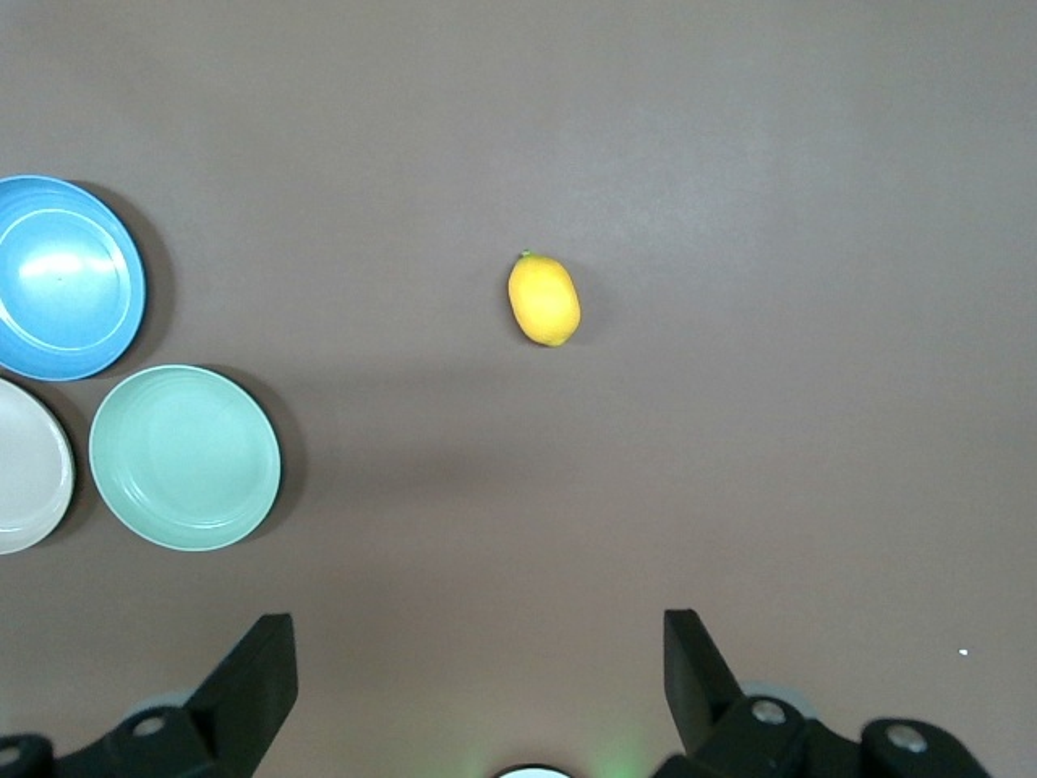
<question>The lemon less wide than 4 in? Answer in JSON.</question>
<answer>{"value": true}</answer>
